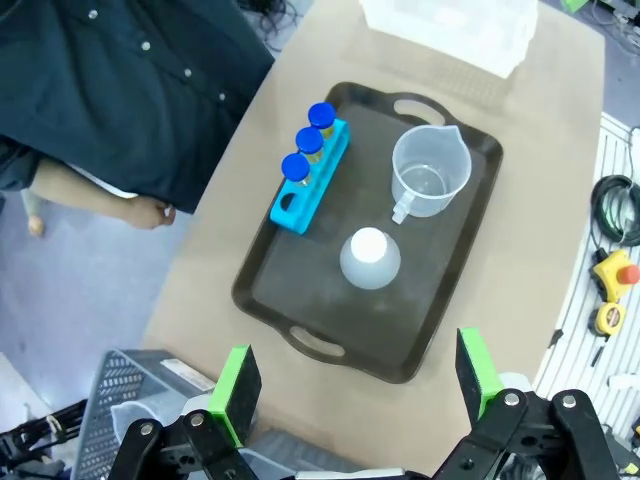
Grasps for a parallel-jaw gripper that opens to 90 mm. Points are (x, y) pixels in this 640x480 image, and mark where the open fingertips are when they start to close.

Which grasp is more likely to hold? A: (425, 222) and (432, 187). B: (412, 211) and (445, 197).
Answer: A

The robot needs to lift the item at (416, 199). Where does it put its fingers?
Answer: [[416, 218], [426, 189]]

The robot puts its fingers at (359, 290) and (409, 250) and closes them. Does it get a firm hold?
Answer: No

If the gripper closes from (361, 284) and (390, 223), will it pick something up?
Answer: Yes

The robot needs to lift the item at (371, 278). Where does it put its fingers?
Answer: [[354, 287], [389, 218]]

